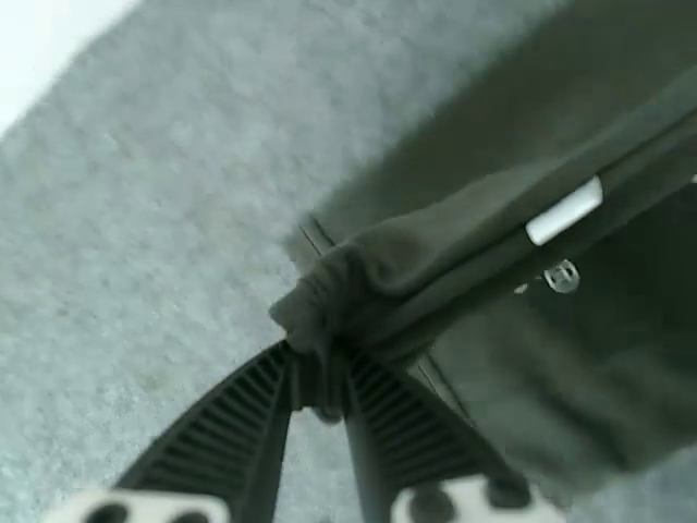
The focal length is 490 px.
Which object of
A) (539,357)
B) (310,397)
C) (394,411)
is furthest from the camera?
(539,357)

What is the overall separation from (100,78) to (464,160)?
0.703 ft

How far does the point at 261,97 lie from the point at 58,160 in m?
0.138

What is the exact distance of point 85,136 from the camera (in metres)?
0.288

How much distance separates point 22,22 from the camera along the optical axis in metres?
0.282

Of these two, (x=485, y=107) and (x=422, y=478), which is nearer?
(x=422, y=478)

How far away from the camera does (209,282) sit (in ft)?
0.855

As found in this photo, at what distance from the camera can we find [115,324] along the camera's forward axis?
28.1 centimetres

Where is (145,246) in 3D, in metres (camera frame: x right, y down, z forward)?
(-0.112, -0.009, 0.274)

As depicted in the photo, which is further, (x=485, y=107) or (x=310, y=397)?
(x=485, y=107)

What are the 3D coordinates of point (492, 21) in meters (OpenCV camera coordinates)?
(0.064, -0.105, 0.215)

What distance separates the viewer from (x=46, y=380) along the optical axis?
0.980 feet

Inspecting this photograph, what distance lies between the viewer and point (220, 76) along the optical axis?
259 millimetres

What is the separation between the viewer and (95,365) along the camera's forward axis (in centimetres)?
28.6

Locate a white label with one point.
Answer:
(563,210)

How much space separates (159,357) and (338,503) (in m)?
0.122

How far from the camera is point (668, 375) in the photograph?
0.597ft

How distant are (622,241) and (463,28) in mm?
114

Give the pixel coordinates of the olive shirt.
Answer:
(457, 262)
